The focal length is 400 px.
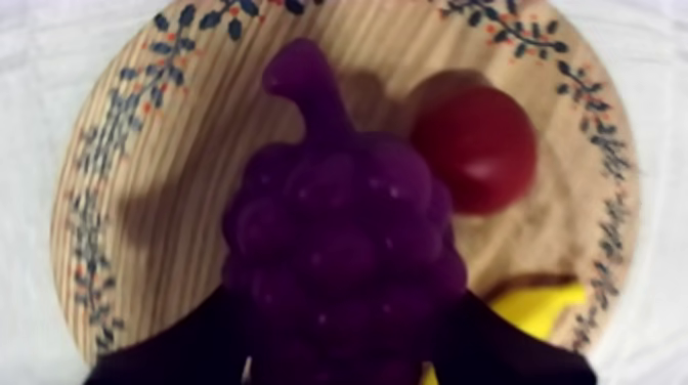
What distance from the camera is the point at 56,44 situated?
121 mm

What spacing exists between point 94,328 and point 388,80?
6.90 inches

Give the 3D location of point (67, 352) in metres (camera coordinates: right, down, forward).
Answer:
(-0.157, 0.087, 0.163)

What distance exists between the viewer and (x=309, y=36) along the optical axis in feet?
0.441

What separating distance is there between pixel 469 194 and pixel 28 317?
22.9cm

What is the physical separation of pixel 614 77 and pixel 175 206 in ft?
0.680

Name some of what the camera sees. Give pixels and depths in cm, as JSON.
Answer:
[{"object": "small red fruit", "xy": [474, 146], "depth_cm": 13.4}]

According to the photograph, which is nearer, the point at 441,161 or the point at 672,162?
the point at 441,161

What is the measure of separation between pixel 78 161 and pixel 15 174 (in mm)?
42

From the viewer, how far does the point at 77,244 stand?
142 millimetres

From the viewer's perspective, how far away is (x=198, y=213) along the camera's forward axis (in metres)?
0.150

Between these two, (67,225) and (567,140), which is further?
(567,140)

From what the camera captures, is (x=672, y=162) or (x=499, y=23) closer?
(x=499, y=23)

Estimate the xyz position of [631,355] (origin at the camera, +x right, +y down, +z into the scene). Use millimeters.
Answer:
(205, 120, 226)

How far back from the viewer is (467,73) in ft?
0.482

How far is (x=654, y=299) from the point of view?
0.212m

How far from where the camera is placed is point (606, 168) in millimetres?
171

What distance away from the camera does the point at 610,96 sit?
158 mm
